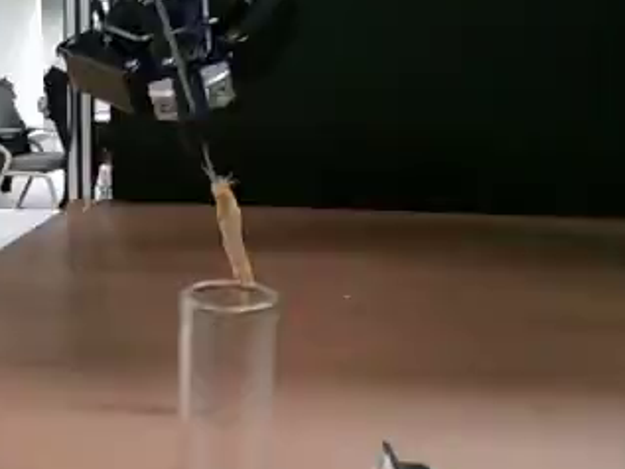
what is the distance from camera to pixel x=326, y=180 minus the distance to pixel x=113, y=389
[metres]
Answer: 0.80 m
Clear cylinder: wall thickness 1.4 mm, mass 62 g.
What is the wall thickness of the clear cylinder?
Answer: The wall thickness of the clear cylinder is 1.4 mm.
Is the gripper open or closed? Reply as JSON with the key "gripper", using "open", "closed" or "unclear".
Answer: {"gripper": "unclear"}
For this image, determine the depth of the tube at x=227, y=432. [metres]
Answer: 0.15 m
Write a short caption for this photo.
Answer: Robot tool above a tabletop
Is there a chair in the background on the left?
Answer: Yes, there is a chair in the background on the left.
what depth is pixel x=501, y=20 at
[metres]
Answer: 1.28 m
